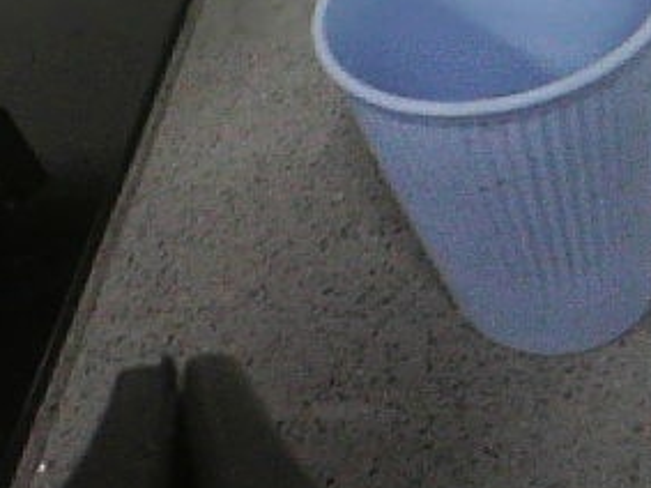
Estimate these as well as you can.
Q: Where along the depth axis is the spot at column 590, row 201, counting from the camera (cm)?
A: 26.5
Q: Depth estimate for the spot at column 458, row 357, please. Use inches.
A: 13.1
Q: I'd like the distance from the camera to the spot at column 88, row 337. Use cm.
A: 37.0
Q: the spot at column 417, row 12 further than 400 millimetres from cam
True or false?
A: false
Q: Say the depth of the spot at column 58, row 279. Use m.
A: 0.386
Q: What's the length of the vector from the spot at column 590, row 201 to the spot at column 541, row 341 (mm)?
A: 64
